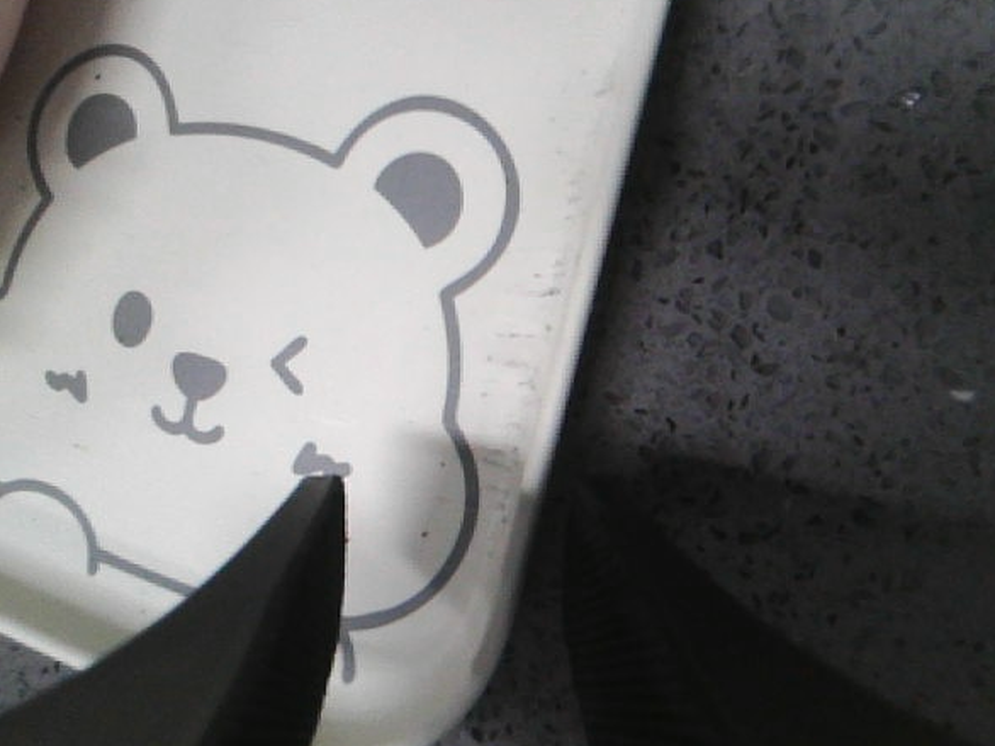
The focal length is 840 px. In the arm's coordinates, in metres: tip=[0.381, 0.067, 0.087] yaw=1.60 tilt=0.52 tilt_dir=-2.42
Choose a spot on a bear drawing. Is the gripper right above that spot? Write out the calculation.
Bear drawing: at (206, 339)
Where the gripper would land: (477, 527)
Error right in the image: about -0.049 m
Error up in the image: about 0.027 m
Image right, in the arm's axes = (cos(yaw), sin(yaw)) = (cos(1.60), sin(1.60)) = (-0.029, 1.000)
Image up, in the arm's axes = (-sin(yaw), cos(yaw)) = (-1.000, -0.029)
Move = error right * image right + error up * image up = -0.049 * (-0.029, 1.000) + 0.027 * (-1.000, -0.029) = (-0.026, -0.050) m
Goal = tip + move = (0.381, 0.067) + (-0.026, -0.050) = (0.355, 0.017) m
Length of the move = sqrt((-0.026)^2 + (-0.050)^2) = 0.056 m
Lined up (within 0.02 m)? 0.056 >= 0.02, so no
